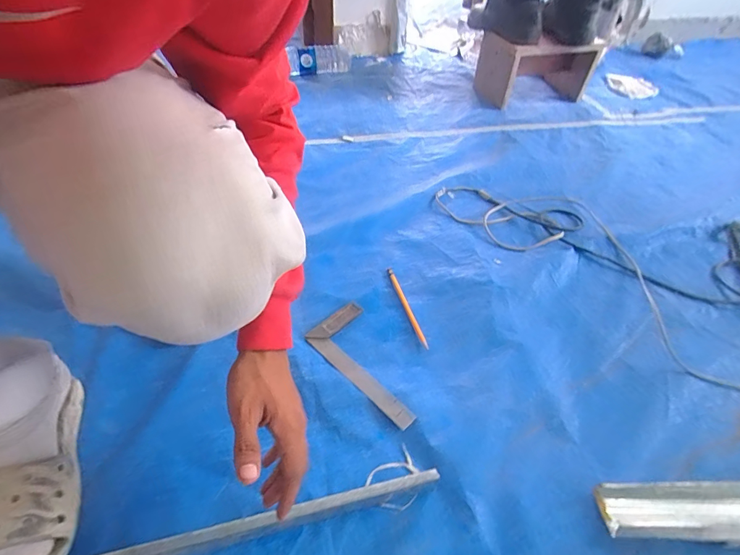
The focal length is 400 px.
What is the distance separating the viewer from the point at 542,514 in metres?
0.447

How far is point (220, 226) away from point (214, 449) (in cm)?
38.5

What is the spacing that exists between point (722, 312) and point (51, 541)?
3.243 ft

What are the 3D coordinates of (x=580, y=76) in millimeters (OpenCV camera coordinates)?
(642, -612, 1209)

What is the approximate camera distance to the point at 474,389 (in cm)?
55.6

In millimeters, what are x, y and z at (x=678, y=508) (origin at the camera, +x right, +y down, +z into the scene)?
(349, 261, 448)

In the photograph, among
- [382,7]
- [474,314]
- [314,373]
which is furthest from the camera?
[382,7]

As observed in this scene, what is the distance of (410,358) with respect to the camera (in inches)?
23.23

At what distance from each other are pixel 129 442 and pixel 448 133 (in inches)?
38.28

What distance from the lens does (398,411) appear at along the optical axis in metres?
0.522

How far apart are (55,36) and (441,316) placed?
21.68 inches

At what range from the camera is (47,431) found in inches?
17.24

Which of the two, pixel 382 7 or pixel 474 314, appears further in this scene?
pixel 382 7

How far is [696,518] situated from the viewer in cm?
44.2

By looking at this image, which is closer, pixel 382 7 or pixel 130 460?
pixel 130 460

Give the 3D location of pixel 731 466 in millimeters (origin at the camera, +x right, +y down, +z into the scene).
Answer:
(459, 240, 504)

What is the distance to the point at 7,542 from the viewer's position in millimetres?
370

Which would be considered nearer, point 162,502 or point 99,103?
point 99,103

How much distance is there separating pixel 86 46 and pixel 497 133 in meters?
1.013

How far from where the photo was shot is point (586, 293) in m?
0.699

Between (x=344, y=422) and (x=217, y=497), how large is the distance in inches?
6.63

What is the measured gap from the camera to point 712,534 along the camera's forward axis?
0.438 m

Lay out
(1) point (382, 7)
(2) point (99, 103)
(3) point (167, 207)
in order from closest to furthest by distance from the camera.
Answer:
(3) point (167, 207) → (2) point (99, 103) → (1) point (382, 7)
